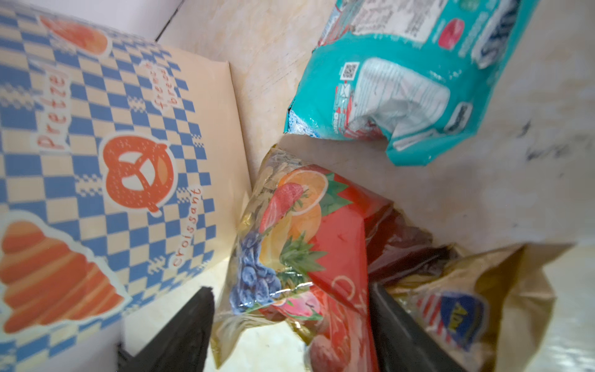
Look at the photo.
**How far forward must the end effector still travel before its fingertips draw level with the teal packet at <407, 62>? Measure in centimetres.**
9.6 centimetres

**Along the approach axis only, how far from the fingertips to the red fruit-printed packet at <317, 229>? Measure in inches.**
0.8 inches

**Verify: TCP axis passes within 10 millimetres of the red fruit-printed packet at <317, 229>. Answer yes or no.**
no

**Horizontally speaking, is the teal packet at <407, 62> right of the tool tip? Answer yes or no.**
yes

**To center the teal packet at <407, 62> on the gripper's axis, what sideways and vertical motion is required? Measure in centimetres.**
right by 7.8 centimetres and up by 9.0 centimetres

